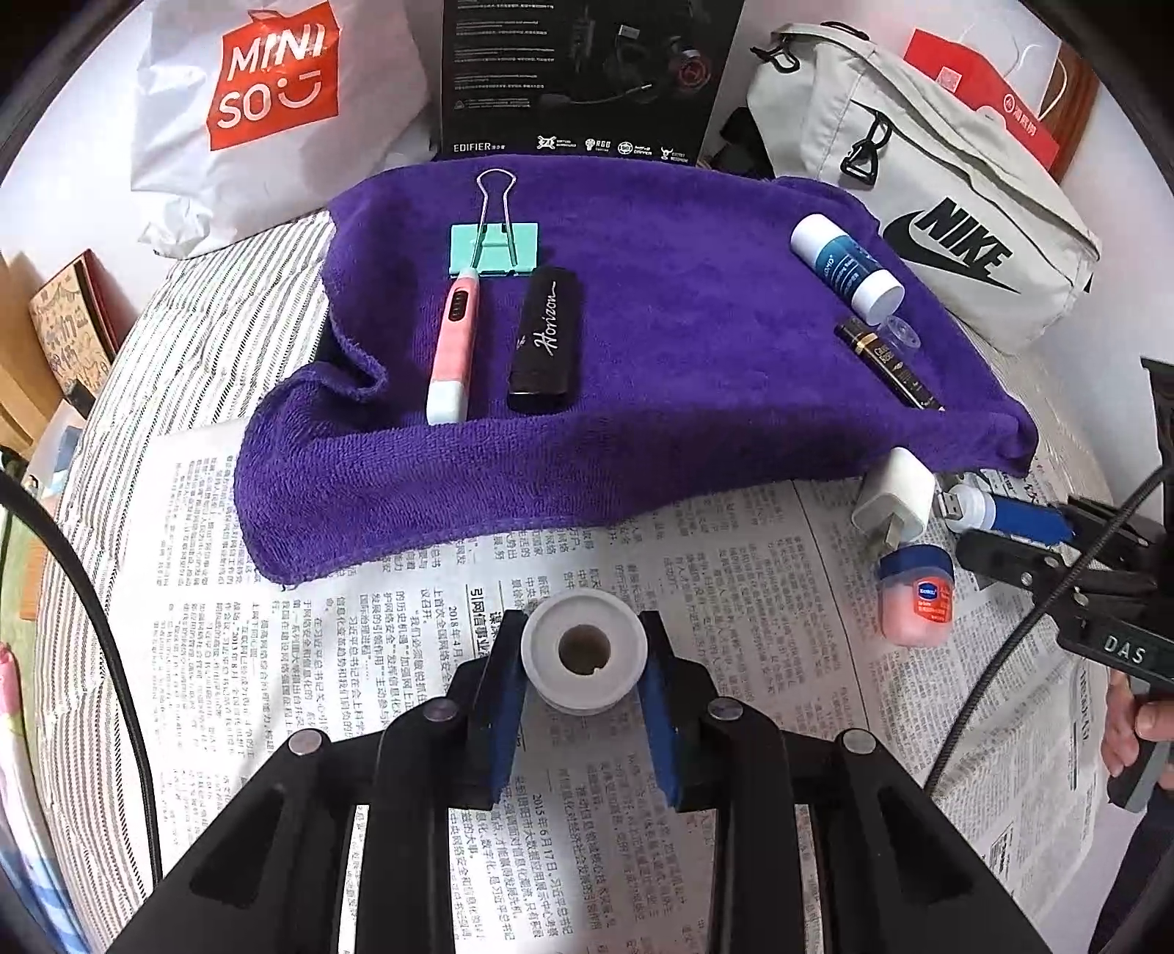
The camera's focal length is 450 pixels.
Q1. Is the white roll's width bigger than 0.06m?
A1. no

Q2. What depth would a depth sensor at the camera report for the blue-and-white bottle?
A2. 0.203m

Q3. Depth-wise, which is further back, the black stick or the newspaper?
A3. the black stick

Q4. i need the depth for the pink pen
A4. 0.148m

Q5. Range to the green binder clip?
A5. 0.182m

